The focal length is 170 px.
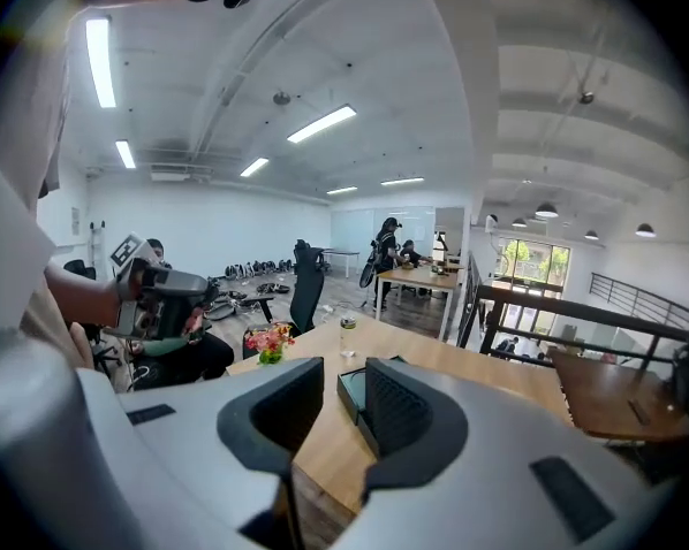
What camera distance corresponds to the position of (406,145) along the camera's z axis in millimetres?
3544

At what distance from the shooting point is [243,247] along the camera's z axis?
477.5 cm

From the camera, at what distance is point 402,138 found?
3.30m

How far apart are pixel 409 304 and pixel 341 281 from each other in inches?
84.83

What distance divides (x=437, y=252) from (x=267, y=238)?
5.23 metres

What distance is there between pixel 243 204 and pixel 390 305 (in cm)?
487.1

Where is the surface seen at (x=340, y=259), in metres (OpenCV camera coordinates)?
(-0.141, -0.543, 6.008)

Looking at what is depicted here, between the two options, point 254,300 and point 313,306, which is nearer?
point 313,306

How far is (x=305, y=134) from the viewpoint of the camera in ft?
6.92

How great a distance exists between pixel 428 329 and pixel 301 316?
6.515 ft

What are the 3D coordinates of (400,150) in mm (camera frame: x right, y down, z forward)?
(1436, -3222, 3804)

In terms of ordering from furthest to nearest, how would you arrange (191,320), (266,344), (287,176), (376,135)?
1. (287,176)
2. (376,135)
3. (266,344)
4. (191,320)

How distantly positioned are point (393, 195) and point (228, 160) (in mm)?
4952

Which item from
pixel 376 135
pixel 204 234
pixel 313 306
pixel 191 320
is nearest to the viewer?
pixel 191 320

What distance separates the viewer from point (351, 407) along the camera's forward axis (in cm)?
41.5

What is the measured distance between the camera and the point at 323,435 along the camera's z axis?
0.36 meters

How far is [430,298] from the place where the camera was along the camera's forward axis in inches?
145.37

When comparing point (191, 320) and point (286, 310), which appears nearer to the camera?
point (191, 320)

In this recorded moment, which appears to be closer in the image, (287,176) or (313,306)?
(313,306)

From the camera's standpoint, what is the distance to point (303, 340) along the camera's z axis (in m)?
0.81

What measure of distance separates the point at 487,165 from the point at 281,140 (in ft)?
13.51

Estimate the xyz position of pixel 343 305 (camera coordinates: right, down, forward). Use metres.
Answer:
(-0.011, 0.577, 3.244)

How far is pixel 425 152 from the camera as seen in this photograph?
370.2 centimetres
